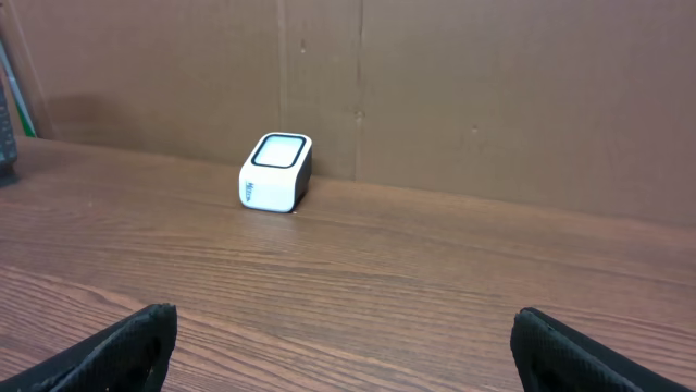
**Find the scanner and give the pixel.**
277,172

